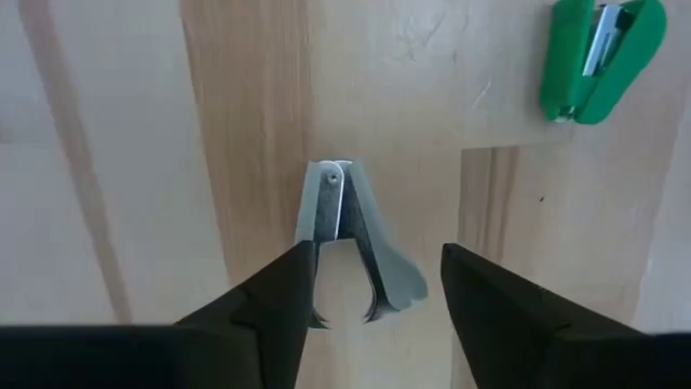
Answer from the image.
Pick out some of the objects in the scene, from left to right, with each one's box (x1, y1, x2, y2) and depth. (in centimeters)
metal staple remover: [295, 160, 428, 322]; 11.3 cm
green stapler: [541, 0, 666, 124]; 10.8 cm

